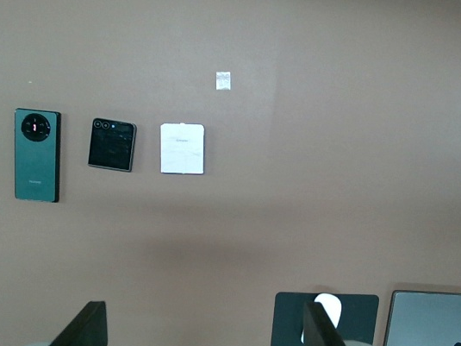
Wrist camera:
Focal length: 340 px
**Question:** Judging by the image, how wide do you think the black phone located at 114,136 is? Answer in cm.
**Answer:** 7.3

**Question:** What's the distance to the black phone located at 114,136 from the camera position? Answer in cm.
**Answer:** 56.6

